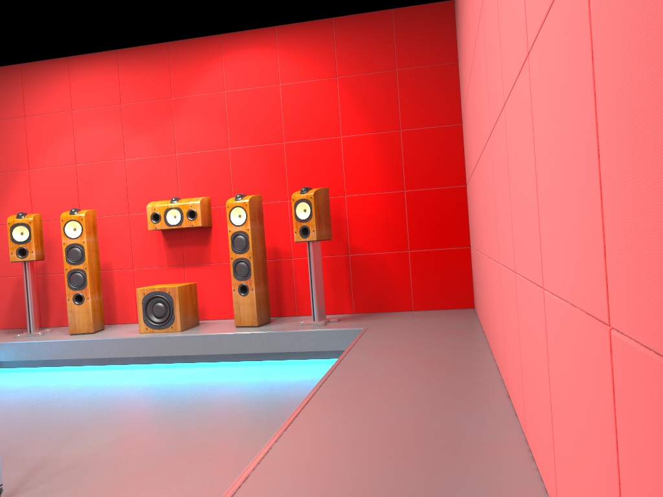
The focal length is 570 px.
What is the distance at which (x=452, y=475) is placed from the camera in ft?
4.93

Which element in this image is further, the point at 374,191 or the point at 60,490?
the point at 374,191

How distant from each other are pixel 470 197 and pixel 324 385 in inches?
85.3

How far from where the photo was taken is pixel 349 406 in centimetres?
218

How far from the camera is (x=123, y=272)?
5257mm

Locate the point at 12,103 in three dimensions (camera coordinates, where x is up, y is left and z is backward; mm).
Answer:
(1375, 3016, -5431)

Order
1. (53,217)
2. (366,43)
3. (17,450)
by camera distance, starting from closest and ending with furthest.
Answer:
1. (17,450)
2. (366,43)
3. (53,217)

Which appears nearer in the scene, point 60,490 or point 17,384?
point 60,490

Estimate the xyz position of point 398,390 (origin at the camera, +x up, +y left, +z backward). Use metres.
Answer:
(-0.58, -0.28, -2.36)

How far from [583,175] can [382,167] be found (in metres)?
4.00

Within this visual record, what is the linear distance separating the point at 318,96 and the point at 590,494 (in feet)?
14.2

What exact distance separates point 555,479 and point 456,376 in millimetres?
1293

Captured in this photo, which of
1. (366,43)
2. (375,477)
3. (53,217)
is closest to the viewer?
(375,477)

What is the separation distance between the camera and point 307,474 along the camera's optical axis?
157 cm

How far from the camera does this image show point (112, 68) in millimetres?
5221

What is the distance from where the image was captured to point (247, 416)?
2.99 meters

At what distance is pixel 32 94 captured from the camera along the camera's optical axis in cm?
539

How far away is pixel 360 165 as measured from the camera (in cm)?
481

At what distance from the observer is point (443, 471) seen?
1.53m

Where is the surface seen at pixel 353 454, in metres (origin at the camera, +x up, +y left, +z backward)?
(-0.61, -0.06, -1.70)

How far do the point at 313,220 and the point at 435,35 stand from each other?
1848 millimetres

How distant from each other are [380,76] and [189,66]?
1.70 meters

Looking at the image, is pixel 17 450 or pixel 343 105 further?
pixel 343 105
